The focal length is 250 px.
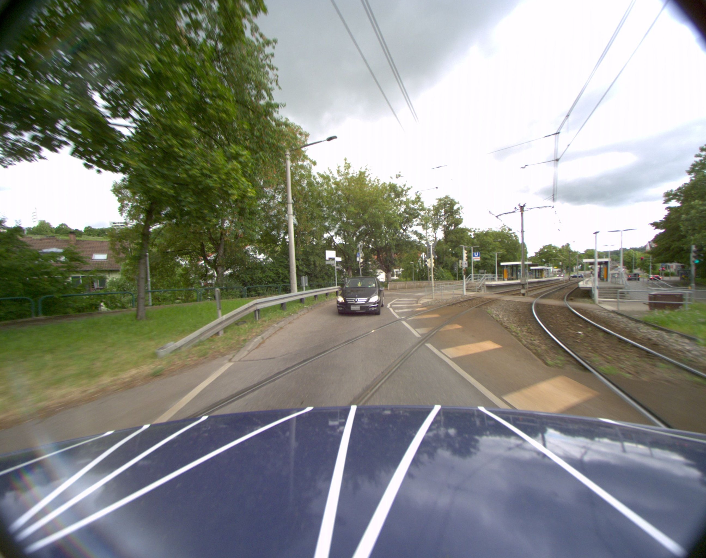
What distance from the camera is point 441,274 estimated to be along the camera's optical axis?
44.1m

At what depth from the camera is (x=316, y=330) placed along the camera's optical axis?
780cm

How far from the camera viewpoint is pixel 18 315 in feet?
30.6

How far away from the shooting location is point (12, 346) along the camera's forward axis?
537cm

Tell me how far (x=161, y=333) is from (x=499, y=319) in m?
11.3

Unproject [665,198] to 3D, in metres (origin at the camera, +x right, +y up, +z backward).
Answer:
(42.92, 11.42, -34.18)

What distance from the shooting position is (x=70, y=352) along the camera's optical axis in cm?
518

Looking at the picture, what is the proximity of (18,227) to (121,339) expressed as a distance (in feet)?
41.2

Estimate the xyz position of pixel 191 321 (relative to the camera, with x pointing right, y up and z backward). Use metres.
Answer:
(-5.37, -1.31, -8.18)

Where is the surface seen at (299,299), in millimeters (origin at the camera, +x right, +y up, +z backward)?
(-2463, -798, -11135)

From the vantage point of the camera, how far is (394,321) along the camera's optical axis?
29.3 ft

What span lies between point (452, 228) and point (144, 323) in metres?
44.5

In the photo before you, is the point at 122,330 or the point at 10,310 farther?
the point at 10,310

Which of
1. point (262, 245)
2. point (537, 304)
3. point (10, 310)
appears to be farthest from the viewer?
point (262, 245)

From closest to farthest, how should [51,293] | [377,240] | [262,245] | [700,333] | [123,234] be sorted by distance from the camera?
[700,333] → [51,293] → [123,234] → [262,245] → [377,240]

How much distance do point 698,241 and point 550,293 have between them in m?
25.1

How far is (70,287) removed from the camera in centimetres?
1138

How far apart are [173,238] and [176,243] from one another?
50.1 inches

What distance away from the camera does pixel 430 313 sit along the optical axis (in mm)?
10867

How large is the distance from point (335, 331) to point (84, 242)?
131 ft

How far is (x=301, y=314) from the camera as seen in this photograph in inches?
396

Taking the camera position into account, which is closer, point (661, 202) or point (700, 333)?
point (700, 333)

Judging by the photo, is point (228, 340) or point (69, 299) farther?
point (69, 299)
